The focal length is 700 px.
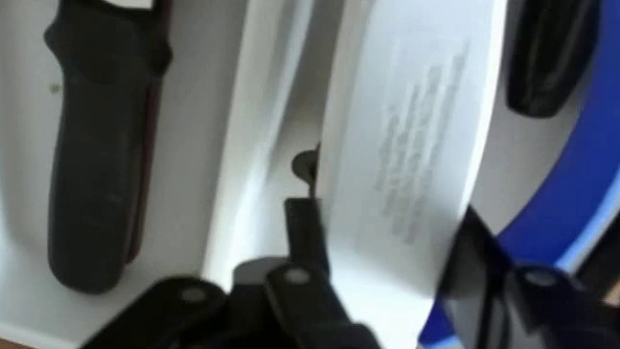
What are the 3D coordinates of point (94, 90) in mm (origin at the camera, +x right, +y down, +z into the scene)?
(-63, -25, 200)

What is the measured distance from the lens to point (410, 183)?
15.1cm

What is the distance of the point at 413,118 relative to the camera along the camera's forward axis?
144mm

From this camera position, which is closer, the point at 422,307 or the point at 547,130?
the point at 422,307

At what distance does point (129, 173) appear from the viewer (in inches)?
8.82

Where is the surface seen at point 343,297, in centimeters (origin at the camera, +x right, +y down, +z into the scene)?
(0.7, 2.8, 16.4)

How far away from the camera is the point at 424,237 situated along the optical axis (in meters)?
0.16

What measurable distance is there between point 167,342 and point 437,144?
71mm

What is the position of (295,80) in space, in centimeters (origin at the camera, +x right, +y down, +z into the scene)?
(-0.4, -2.6, 19.5)

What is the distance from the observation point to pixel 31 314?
0.850 ft

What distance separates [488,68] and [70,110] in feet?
0.41

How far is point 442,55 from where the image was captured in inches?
5.44

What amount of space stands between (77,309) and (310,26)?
0.15 metres

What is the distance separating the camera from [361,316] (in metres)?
0.17

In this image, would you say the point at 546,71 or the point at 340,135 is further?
the point at 546,71

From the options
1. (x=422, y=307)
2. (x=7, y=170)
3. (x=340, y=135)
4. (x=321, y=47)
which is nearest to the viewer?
(x=340, y=135)

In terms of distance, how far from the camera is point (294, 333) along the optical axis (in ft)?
0.34

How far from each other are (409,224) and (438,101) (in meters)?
0.03

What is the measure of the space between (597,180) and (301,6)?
0.266ft

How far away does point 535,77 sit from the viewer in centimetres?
20.0

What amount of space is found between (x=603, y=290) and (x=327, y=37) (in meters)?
0.10

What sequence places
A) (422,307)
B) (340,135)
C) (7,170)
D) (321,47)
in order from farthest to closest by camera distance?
(7,170) > (321,47) > (422,307) > (340,135)

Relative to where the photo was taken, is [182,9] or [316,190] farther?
[182,9]
